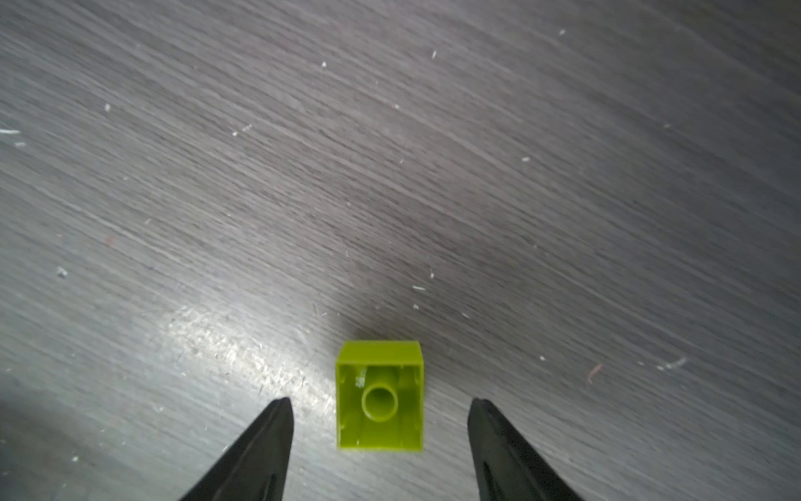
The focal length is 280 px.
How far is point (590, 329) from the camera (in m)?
0.12
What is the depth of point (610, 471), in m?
0.12
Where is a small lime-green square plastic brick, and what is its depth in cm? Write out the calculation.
Location: (379, 368)
Edges: (336, 395), (423, 396)
Size in pixels = √((423 − 336)² + (396 − 395)²) = 87 px
Physical size ≈ 3.1 cm
Distance = focal length × physical size / size in pixels = 280 × 3.1 / 87 = 10.0 cm
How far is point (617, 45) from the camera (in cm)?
11.0
